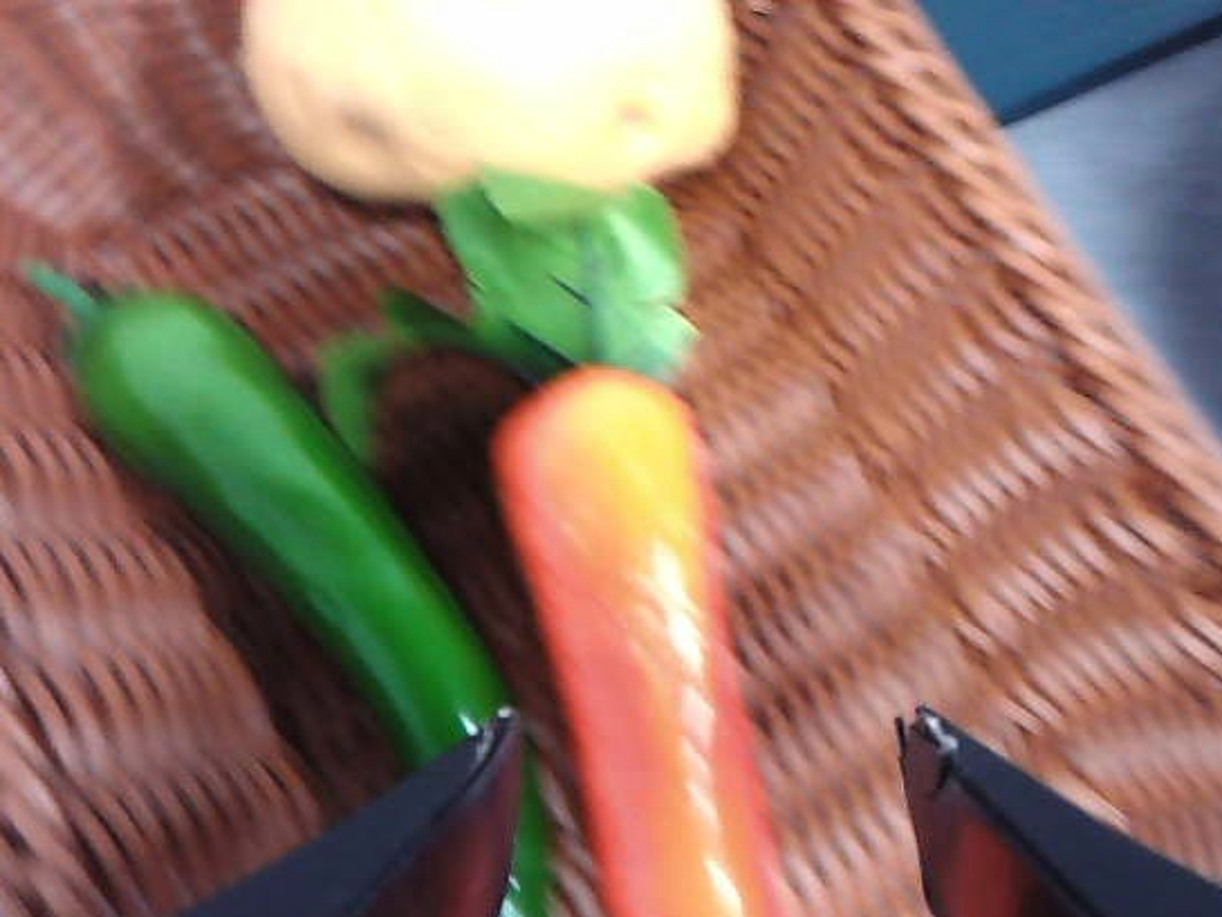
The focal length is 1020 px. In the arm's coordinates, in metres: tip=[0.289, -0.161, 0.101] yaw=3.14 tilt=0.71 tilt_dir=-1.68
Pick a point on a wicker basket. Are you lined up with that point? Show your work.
Wicker basket: at (992, 608)
Spot straight below the gripper: (695, 818)
Offset right in the image ≈ 0.064 m
Offset up in the image ≈ 0.043 m
Image right, in the arm's axes = (cos(yaw), sin(yaw)) = (cos(3.14), sin(3.14)) = (-1.000, 0.002)
Image up, in the arm's axes = (-sin(yaw), cos(yaw)) = (-0.002, -1.000)
Move = offset right * image right + offset up * image up = 0.064 * (-1.000, 0.002) + 0.043 * (-0.002, -1.000) = (-0.064, -0.043) m
Goal = tip + move = (0.289, -0.161) + (-0.064, -0.043) = (0.225, -0.204) m
Distance to move = sqrt((-0.064)^2 + (-0.043)^2) = 0.077 m
Lined up (within 0.02 m)? 0.077 >= 0.02, so no
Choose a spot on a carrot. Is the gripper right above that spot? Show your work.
Carrot: at (644, 698)
Spot straight below the gripper: (695, 818)
Offset right in the image ≈ -0.009 m
Offset up in the image ≈ 0.019 m
Image right, in the arm's axes = (cos(yaw), sin(yaw)) = (cos(3.14), sin(3.14)) = (-1.000, 0.002)
Image up, in the arm's axes = (-sin(yaw), cos(yaw)) = (-0.002, -1.000)
Move = offset right * image right + offset up * image up = -0.009 * (-1.000, 0.002) + 0.019 * (-0.002, -1.000) = (0.009, -0.019) m
Goal = tip + move = (0.289, -0.161) + (0.009, -0.019) = (0.298, -0.180) m
Distance to move = sqrt(0.009^2 + (-0.019)^2) = 0.021 m
Lined up (within 0.02 m)? 0.021 >= 0.02, so no
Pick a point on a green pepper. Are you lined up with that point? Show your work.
Green pepper: at (276, 516)
Spot straight below the gripper: (695, 818)
Offset right in the image ≈ -0.073 m
Offset up in the image ≈ 0.051 m
Image right, in the arm's axes = (cos(yaw), sin(yaw)) = (cos(3.14), sin(3.14)) = (-1.000, 0.002)
Image up, in the arm's axes = (-sin(yaw), cos(yaw)) = (-0.002, -1.000)
Move = offset right * image right + offset up * image up = -0.073 * (-1.000, 0.002) + 0.051 * (-0.002, -1.000) = (0.073, -0.051) m
Goal = tip + move = (0.289, -0.161) + (0.073, -0.051) = (0.362, -0.212) m
Distance to move = sqrt(0.073^2 + (-0.051)^2) = 0.089 m
Lined up (within 0.02 m)? 0.089 >= 0.02, so no
